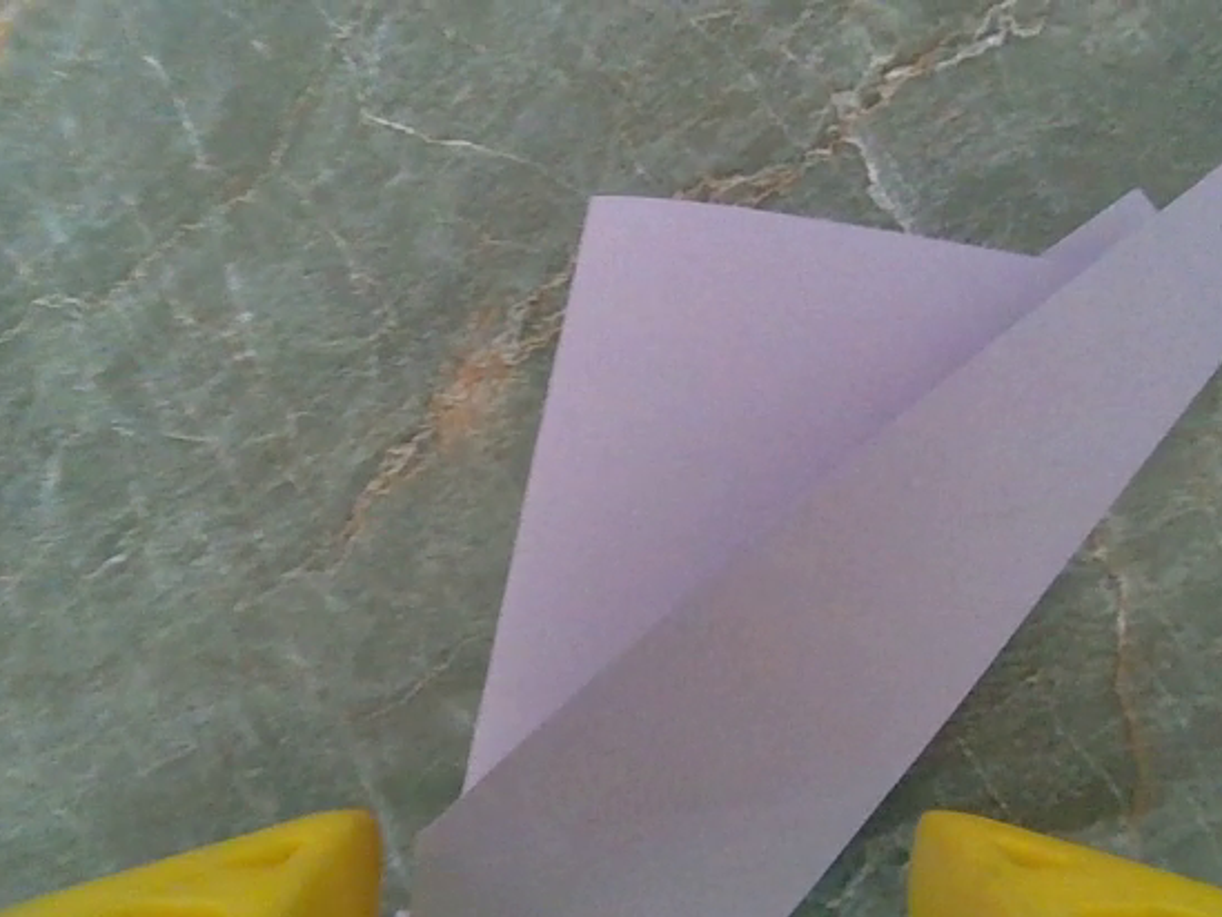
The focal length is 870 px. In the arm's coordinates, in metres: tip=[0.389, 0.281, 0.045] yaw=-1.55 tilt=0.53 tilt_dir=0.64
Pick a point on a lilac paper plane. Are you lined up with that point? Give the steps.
Lilac paper plane: pixel (815, 668)
Going straight down, the gripper lands at: (650, 852)
Offset right in the picture ≈ 0.016 m
Offset up in the picture ≈ 0.021 m
Picture right, in the arm's axes = (cos(yaw), sin(yaw)) = (cos(-1.55), sin(-1.55)) = (0.021, -1.000)
Picture up, in the arm's axes = (-sin(yaw), cos(yaw)) = (1.000, 0.021)
Move = offset right × picture right + offset up × picture up = 0.016 × (0.021, -1.000) + 0.021 × (1.000, 0.021) = (0.021, -0.016) m
New position = tip + move = (0.389, 0.281) + (0.021, -0.016) = (0.410, 0.265) m
Length of the move = √(0.021² + (-0.016)²) = 0.026 m
Lined up (within 0.02 m)? 0.026 ≥ 0.02, so no
